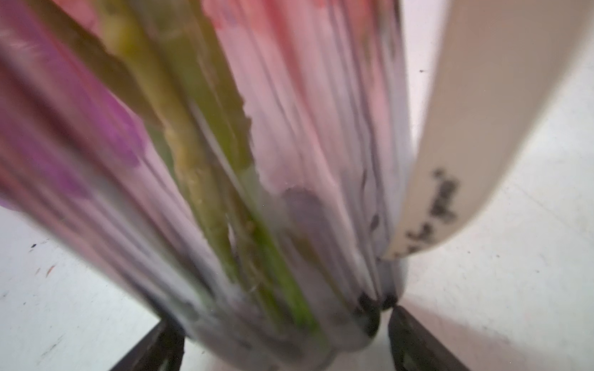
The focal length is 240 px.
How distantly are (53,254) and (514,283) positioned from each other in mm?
275

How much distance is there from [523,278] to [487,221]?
2.4 cm

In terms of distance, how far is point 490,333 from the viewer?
0.093 meters

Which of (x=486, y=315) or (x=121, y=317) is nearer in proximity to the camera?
(x=486, y=315)

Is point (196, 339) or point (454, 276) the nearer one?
point (196, 339)

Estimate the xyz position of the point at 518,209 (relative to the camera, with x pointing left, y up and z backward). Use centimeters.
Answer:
(-9.9, -1.0, -11.4)

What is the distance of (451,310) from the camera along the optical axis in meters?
0.099

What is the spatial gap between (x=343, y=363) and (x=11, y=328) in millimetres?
204

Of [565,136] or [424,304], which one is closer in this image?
[424,304]

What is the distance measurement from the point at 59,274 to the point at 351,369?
0.195 m

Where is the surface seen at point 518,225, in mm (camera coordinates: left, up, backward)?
(-96, -16, -111)

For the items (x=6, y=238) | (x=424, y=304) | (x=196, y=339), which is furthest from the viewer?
(x=6, y=238)

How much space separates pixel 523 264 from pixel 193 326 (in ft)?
0.428

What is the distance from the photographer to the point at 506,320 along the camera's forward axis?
94 millimetres

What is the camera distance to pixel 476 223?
114 millimetres

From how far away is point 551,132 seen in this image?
13.3cm

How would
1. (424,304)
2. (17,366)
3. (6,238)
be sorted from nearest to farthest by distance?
(424,304) < (17,366) < (6,238)

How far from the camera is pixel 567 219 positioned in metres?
0.108

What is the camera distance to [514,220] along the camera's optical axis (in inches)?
4.42

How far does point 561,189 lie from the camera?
0.377 feet

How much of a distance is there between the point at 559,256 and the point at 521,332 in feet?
0.113

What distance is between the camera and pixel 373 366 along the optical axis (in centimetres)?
9.4

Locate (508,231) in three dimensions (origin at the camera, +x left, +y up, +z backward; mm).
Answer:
(-92, -19, -110)
